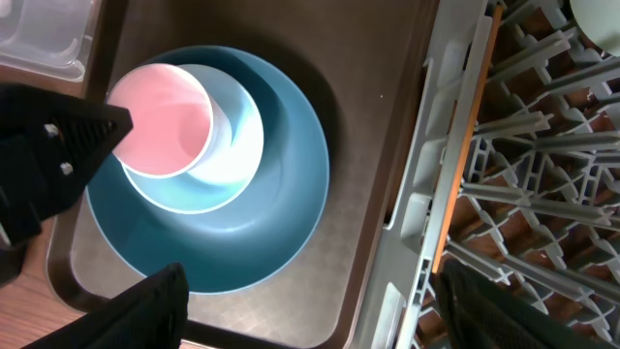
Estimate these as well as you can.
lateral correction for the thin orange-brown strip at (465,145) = right
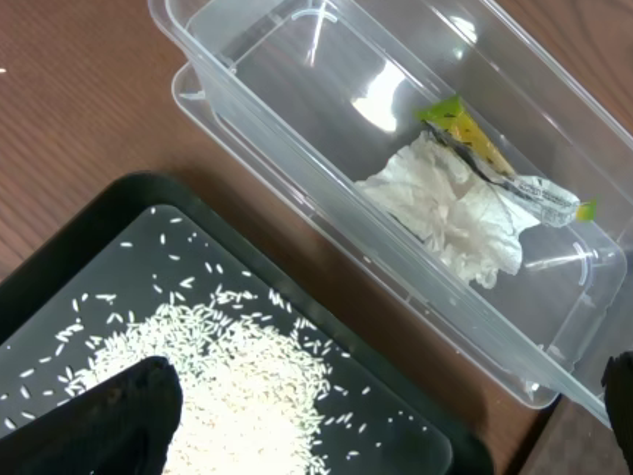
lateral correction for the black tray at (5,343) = left
